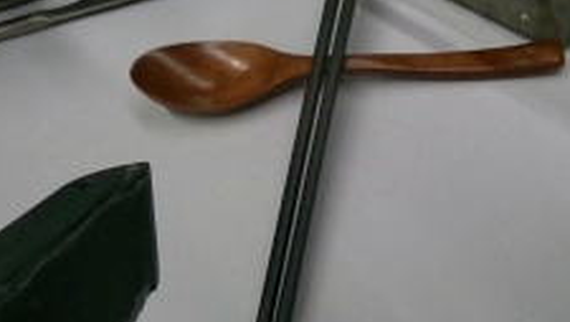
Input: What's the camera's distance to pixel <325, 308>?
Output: 6.8 in
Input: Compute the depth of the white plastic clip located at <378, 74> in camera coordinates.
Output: No white plastic clip in view, so I can't say.
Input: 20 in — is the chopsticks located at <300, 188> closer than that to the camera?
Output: yes
